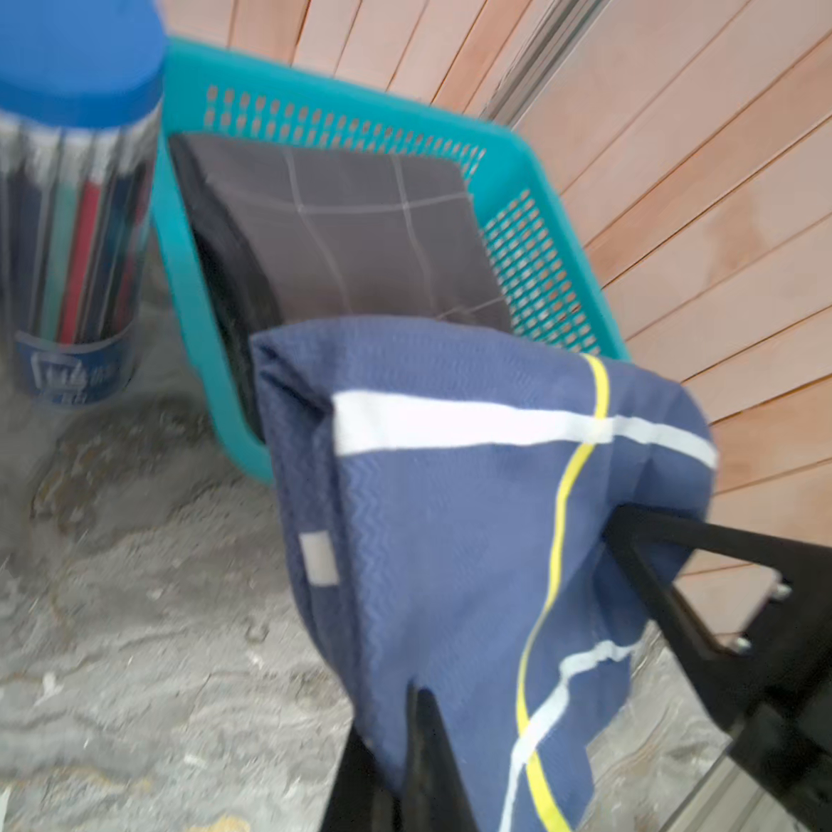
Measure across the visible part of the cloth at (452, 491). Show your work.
True size ≈ 8.6 cm
Edges: (357, 729), (514, 337)
Size in the image = √((514 - 357)² + (729 - 337)²) = 422 px
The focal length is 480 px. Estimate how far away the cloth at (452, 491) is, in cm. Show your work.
Distance = focal length × true size / size in the image = 480 × 8.6 / 422 = 9.8 cm
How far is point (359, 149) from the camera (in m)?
0.38
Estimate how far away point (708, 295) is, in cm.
48.9
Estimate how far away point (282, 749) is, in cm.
27.8
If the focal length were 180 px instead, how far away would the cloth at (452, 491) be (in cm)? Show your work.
Distance = focal length × true size / size in the image = 180 × 8.6 / 422 = 3.7 cm
